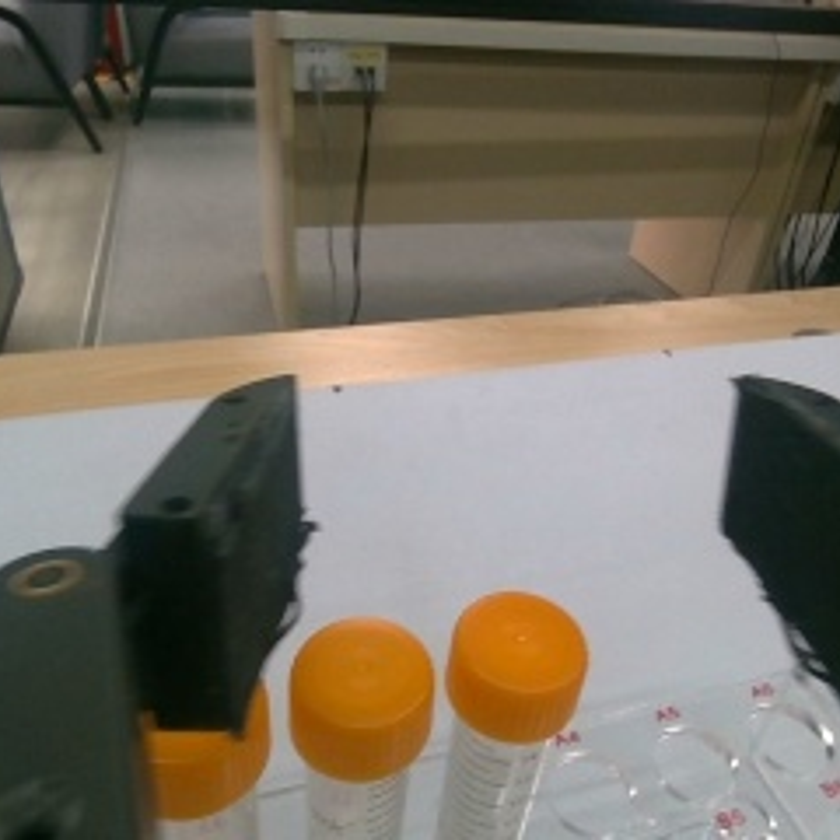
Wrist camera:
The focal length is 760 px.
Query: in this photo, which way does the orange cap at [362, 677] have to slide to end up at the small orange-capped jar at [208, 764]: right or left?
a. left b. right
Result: a
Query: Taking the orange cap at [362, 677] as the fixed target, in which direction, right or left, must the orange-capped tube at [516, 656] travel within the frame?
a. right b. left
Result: b
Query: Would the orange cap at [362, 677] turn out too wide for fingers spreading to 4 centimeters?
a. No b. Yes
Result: a
